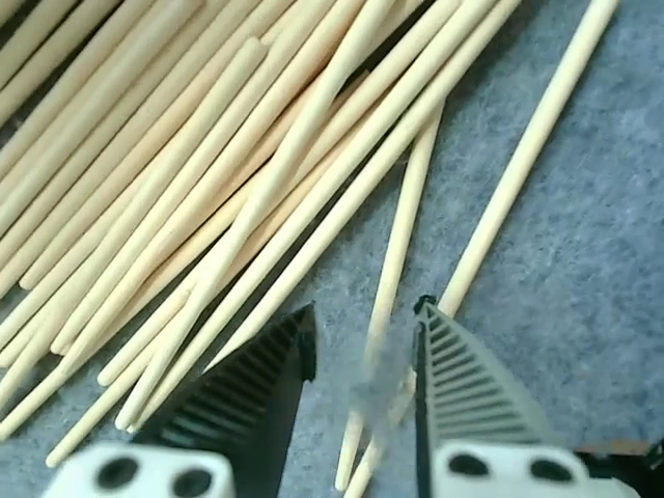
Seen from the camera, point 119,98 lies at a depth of 134 mm.
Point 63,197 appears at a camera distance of 147 mm.
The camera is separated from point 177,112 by 133 mm.
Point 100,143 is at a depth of 140 mm.
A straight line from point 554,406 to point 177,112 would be 149 mm long.
